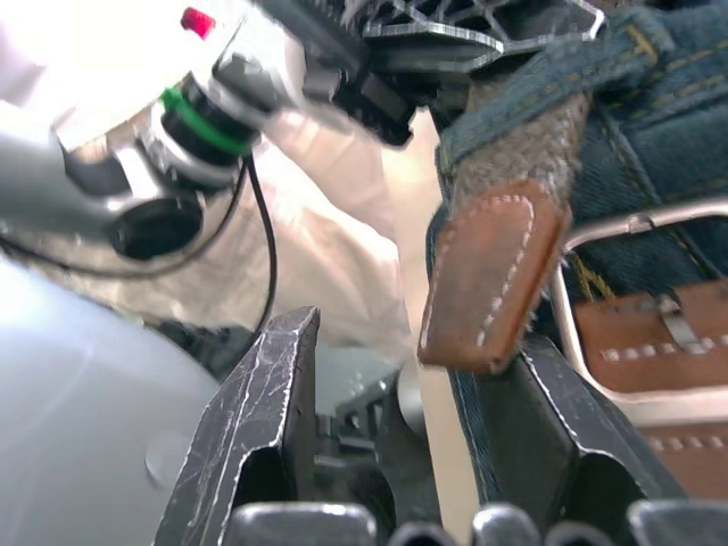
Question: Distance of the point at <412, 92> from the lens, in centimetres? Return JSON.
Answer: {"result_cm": 13.7}

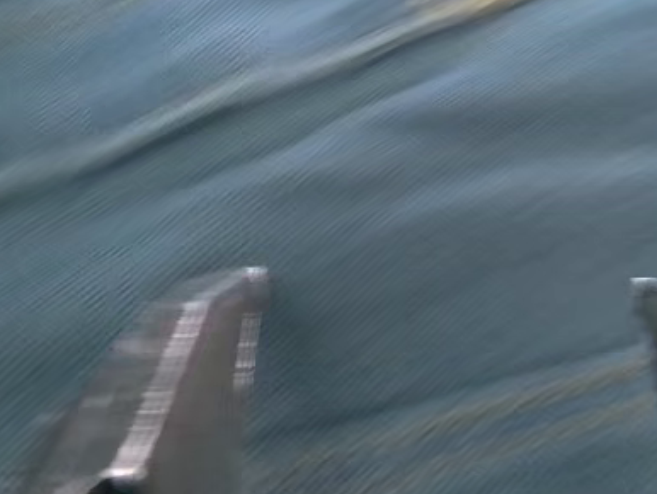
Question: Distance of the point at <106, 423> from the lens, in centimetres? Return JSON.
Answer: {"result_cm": 6.7}

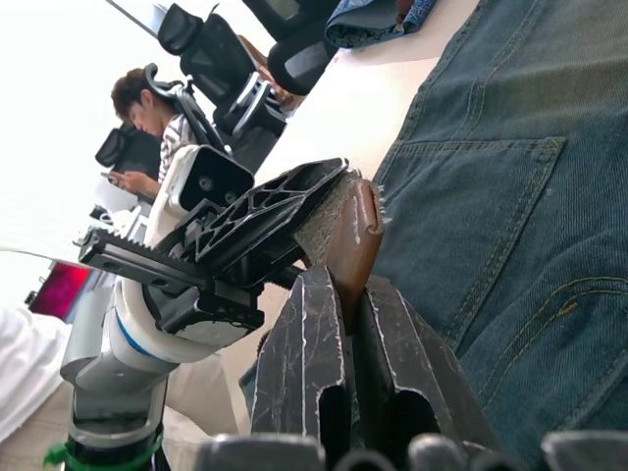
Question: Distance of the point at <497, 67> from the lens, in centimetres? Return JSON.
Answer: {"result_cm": 29.9}

